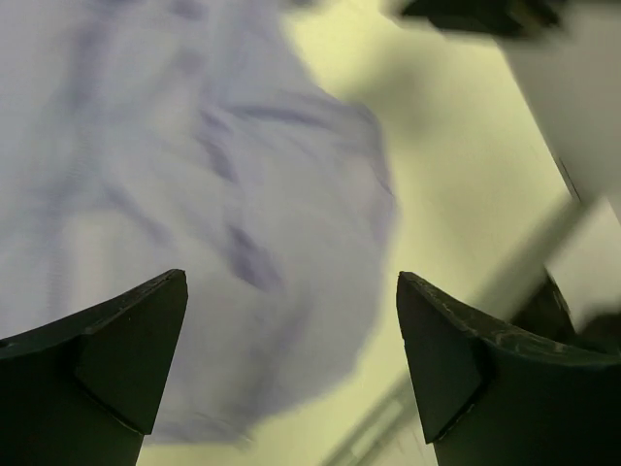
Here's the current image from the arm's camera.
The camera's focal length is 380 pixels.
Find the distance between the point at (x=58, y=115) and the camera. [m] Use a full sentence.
In camera coordinates, the point at (x=58, y=115) has a depth of 0.303 metres.

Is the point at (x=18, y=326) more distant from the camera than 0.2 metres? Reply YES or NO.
YES

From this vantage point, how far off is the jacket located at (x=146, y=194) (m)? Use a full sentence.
The z-distance from the camera to the jacket located at (x=146, y=194) is 0.327 metres.

